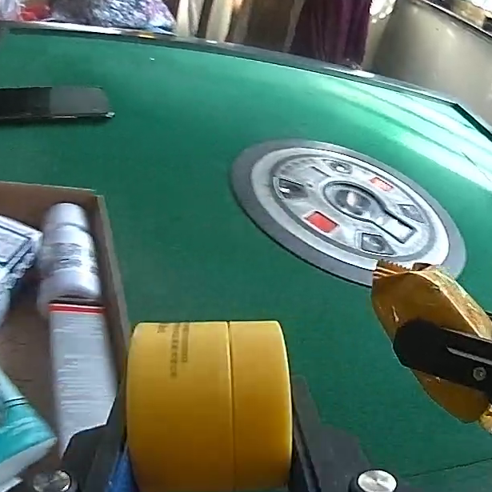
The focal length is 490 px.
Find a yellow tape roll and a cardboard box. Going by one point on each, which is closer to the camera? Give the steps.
Yellow tape roll: at (209, 407), depth ≈ 9.0 cm
Cardboard box: at (26, 374), depth ≈ 22.5 cm
Compare the depths: 9.0 < 22.5
Answer: yellow tape roll
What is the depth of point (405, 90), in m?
0.801
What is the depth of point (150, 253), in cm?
32.8
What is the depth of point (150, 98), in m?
0.526
